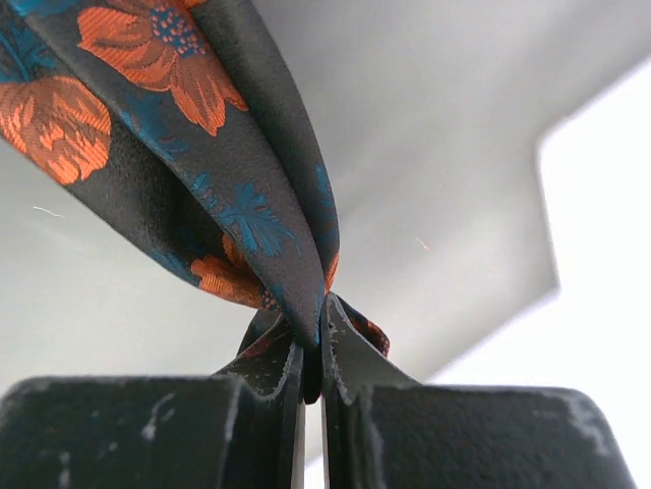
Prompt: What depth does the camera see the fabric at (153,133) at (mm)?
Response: 98 mm.

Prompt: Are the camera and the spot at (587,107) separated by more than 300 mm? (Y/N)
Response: N.

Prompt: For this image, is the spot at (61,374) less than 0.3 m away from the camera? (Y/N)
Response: Y.

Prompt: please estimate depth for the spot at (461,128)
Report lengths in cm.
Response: 18.7 cm.

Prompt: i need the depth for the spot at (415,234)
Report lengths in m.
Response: 0.218 m.

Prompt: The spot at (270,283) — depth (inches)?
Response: 4.2 in.

